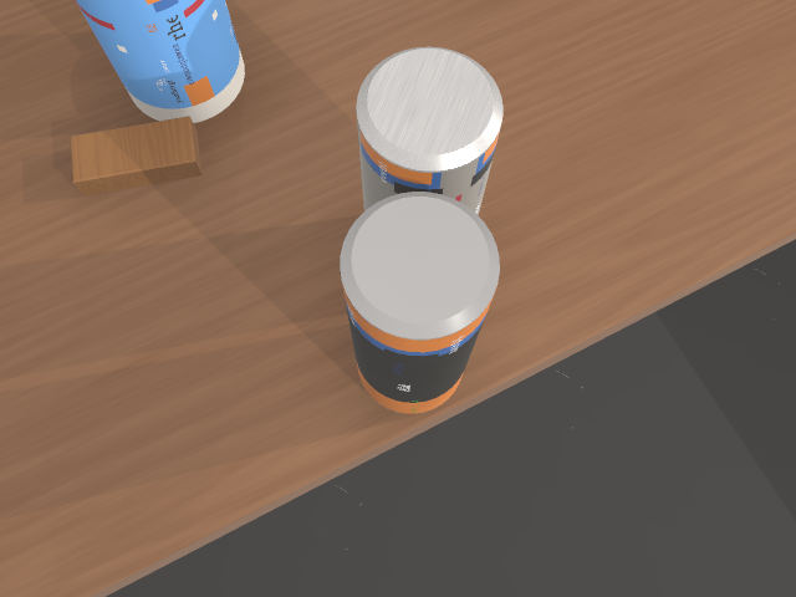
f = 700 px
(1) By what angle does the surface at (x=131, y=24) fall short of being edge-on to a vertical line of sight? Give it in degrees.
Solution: 0
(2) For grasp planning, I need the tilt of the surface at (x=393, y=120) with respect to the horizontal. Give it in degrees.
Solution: 0
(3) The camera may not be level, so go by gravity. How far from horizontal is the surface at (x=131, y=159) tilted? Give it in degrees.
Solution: 0
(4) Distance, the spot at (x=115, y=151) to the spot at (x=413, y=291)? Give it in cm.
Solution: 23
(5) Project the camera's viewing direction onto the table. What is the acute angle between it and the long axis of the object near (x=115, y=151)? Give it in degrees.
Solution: 77
